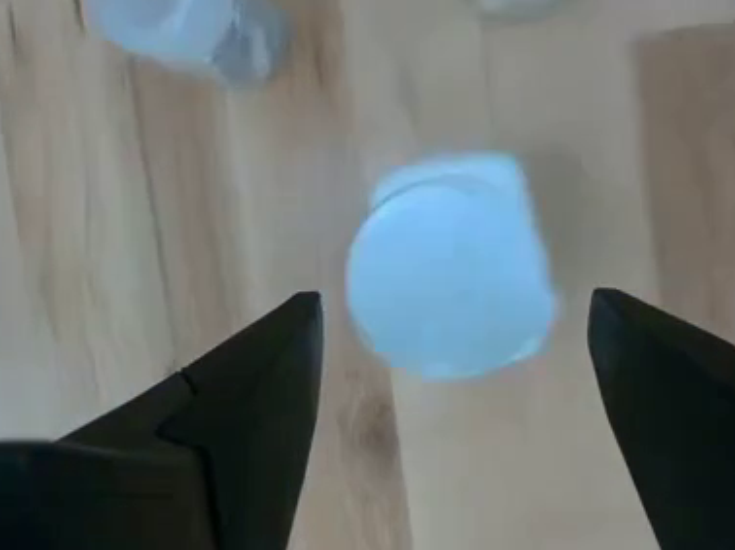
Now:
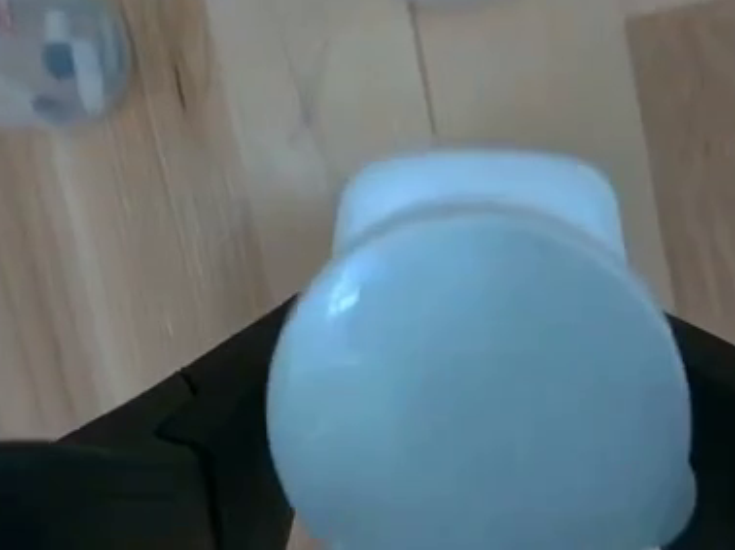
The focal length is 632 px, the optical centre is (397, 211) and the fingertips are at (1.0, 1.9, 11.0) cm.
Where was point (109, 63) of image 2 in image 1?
[274, 47]
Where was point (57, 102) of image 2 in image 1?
[242, 68]
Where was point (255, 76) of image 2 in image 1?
[372, 65]
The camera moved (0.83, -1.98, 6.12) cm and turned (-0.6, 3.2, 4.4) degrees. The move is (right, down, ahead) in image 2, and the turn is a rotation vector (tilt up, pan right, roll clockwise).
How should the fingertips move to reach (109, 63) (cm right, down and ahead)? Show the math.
In image 1: (274, 47)
Lens distortion: small
Corrected for the turn = (274, 47) rotated by (0.6, -3.2, -4.4) degrees = (224, 49)
Parallax in x = 224 - 109 = 115 px
Pixels from centre = 224 - 397 = -173 px
Depth = (focal length × move right - pixels from centre × move ahead) / parallax = (632 × 0.83 - (-173) × 6.12) / 115 = (524.56 - (-1058.76)) / 115 = 1583.32 / 115 = 13.8 cm
Right of the camera = (x - centre x) × depth / focal length = (109 - 397) × 13.8 / 632 = -6.3 cm
Down from the camera = (y - centre y) × depth / focal length = (63 - 211) × 13.8 / 632 = -3.2 cm
From the fingertips = (right, down, depth) - fingertips = (-6.3, -3.2, 13.8) - (1.0, 1.9, 11.0) = (-7.3, -5.1, 2.8) cm
Between the fingers? no
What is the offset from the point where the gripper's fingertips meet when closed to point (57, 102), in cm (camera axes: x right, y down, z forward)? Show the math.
In image 1: (242, 68)
Lens distortion: small
Corrected for the turn = (242, 68) rotated by (0.6, -3.2, -4.4) degrees = (193, 73)
Parallax in x = 193 - 57 = 136 px
Pixels from centre = 193 - 397 = -204 px
Depth = (focal length × move right - pixels from centre × move ahead) / parallax = (632 × 0.83 - (-204) × 6.12) / 136 = (524.56 - (-1248.48)) / 136 = 1773.04 / 136 = 13.0 cm
Right of the camera = (x - centre x) × depth / focal length = (57 - 397) × 13.0 / 632 = -7.0 cm
Down from the camera = (y - centre y) × depth / focal length = (102 - 211) × 13.0 / 632 = -2.2 cm
From the fingertips = (right, down, depth) - fingertips = (-7.0, -2.2, 13.0) - (1.0, 1.9, 11.0) = (-8.0, -4.1, 2.0) cm
Between the fingers? no
